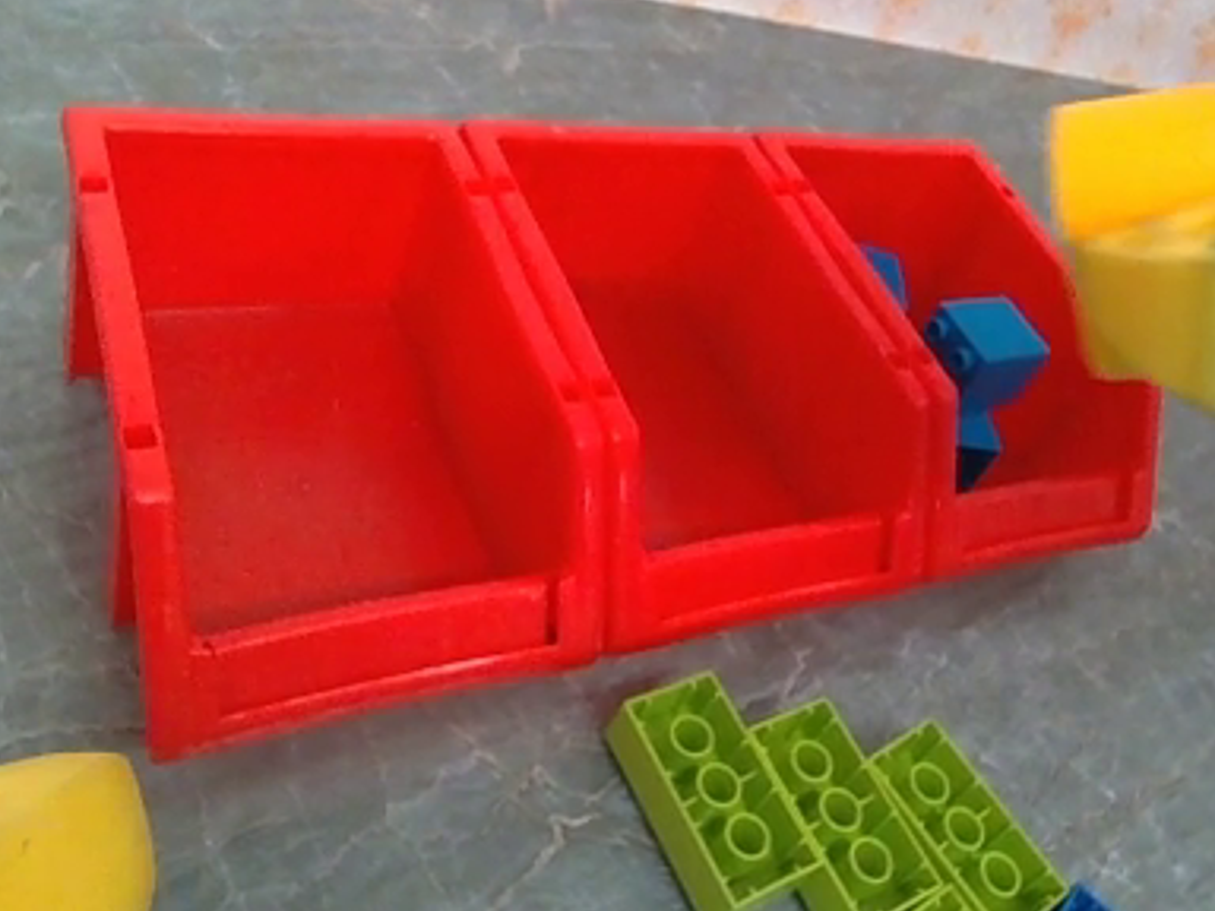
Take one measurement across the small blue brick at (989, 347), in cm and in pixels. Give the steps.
Actual size ≈ 4.4 cm
Endpoints: (963, 300), (1016, 397)
Apparent size = √((1016 − 963)² + (397 − 300)²) = 111 px
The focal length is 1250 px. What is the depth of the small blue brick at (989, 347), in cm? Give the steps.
Depth = focal length × actual size / apparent size = 1250 × 4.4 / 111 = 49.5 cm
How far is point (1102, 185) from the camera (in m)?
0.239
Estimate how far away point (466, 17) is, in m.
0.618
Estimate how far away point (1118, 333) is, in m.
0.241
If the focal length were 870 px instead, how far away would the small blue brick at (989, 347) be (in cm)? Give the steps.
Depth = focal length × actual size / apparent size = 870 × 4.4 / 111 = 34.5 cm
